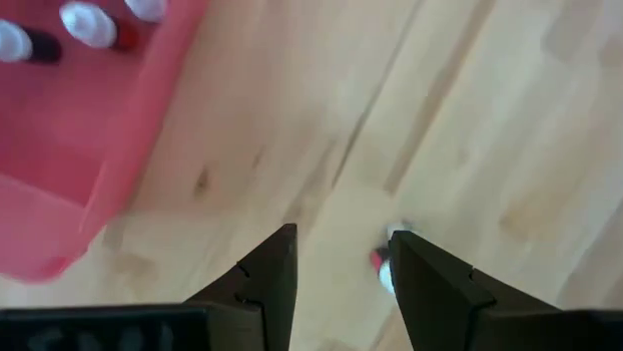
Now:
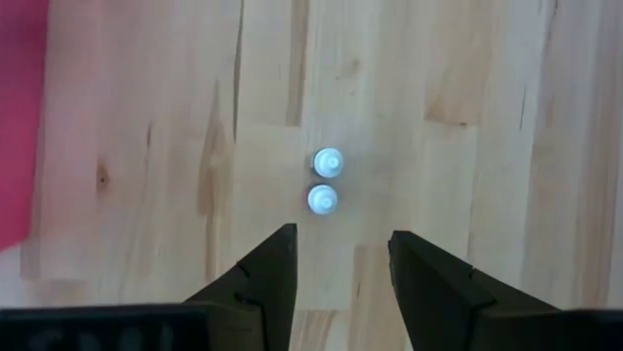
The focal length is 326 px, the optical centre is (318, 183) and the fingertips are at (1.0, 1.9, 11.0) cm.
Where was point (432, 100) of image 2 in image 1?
[510, 211]
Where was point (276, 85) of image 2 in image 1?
[389, 152]
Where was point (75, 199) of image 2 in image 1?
[172, 193]
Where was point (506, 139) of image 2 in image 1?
[552, 263]
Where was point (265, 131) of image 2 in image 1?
[362, 189]
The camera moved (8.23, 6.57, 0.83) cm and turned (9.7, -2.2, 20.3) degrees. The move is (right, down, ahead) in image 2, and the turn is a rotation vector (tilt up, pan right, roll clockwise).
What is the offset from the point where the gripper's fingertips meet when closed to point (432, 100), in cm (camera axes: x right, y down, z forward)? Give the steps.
In image 1: (510, 211)
Lens distortion: small
Without the rotation = (510, 211) rotated by (-9.7, 2.2, -20.3) degrees = (537, 194)
Shift in x = 537 - 432 = 105 px
Pixels from centre = 537 - 318 = 219 px
Depth = (focal length * move right - pixels from centre * move ahead) / shift = (326 * 8.23 - 219 * 0.83) / 105 = (2682.98 - 181.77) / 105 = 2501.21 / 105 = 23.8 cm
Right of the camera = (x - centre x) * depth / focal length = (432 - 318) * 23.8 / 326 = 8.3 cm
Down from the camera = (y - centre y) * depth / focal length = (100 - 183) * 23.8 / 326 = -6.1 cm
Offset = (right, down, depth) - fingertips = (8.3, -6.1, 23.8) - (1.0, 1.9, 11.0) = (7.3, -8.0, 12.8) cm
Between the fingers? no
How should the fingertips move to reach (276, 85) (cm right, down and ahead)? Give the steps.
In image 1: (389, 152)
Lens distortion: small
Without the rotation = (389, 152) rotated by (-9.7, 2.2, -20.3) degrees = (396, 181)
Shift in x = 396 - 276 = 120 px
Pixels from centre = 396 - 318 = 78 px
Depth = (focal length * move right - pixels from centre * move ahead) / shift = (326 * 8.23 - 78 * 0.83) / 120 = (2682.98 - 64.74) / 120 = 2618.24 / 120 = 21.8 cm
Right of the camera = (x - centre x) * depth / focal length = (276 - 318) * 21.8 / 326 = -2.8 cm
Down from the camera = (y - centre y) * depth / focal length = (85 - 183) * 21.8 / 326 = -6.6 cm
Offset = (right, down, depth) - fingertips = (-2.8, -6.6, 21.8) - (1.0, 1.9, 11.0) = (-3.8, -8.5, 10.8) cm
Between the fingers? no
